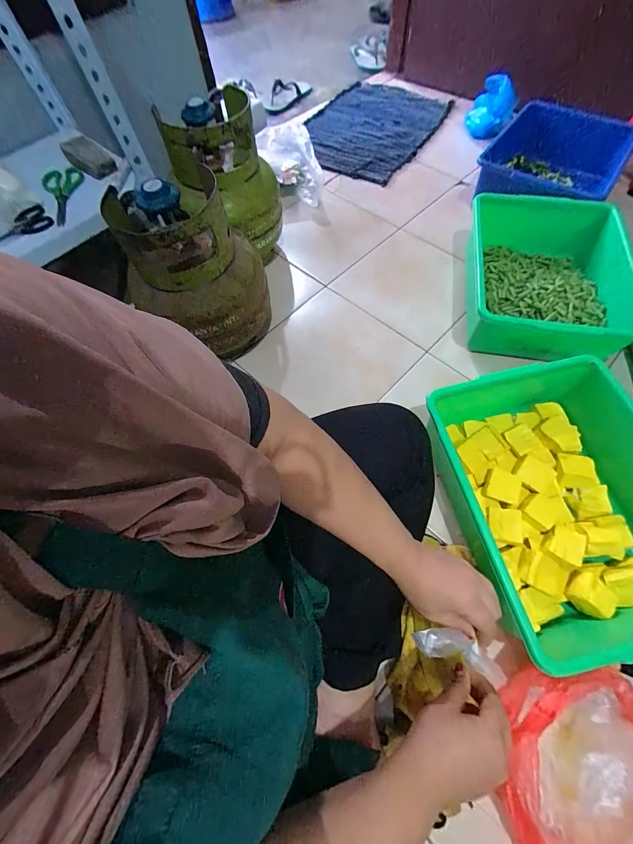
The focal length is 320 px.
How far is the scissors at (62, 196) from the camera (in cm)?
56.7
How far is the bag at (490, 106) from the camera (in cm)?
100.7
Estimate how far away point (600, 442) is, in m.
0.437
